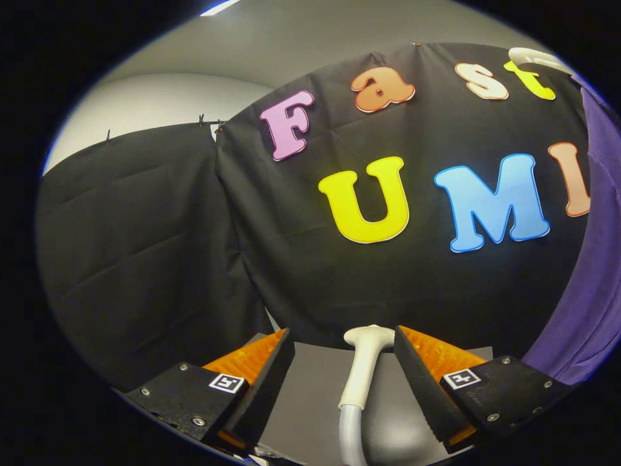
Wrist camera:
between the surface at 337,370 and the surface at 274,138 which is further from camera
the surface at 274,138
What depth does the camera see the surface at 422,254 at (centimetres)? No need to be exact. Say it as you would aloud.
sixty-one centimetres
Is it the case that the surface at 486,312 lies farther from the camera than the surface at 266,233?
no
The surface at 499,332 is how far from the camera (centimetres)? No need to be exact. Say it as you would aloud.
forty-five centimetres
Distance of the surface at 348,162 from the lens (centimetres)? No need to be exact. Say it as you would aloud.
sixty-nine centimetres
